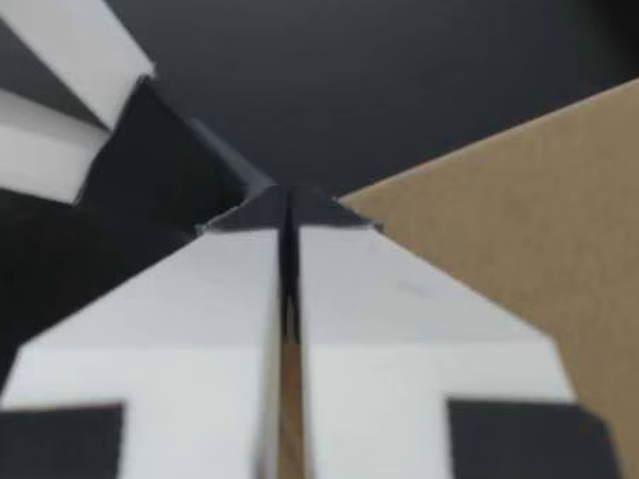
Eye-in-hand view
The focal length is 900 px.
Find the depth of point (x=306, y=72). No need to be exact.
0.29 m
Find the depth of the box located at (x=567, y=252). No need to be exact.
0.17 m
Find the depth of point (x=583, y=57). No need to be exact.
0.29 m
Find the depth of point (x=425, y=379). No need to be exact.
0.06 m
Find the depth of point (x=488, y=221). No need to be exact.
0.17 m
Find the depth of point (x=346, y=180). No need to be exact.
0.29 m
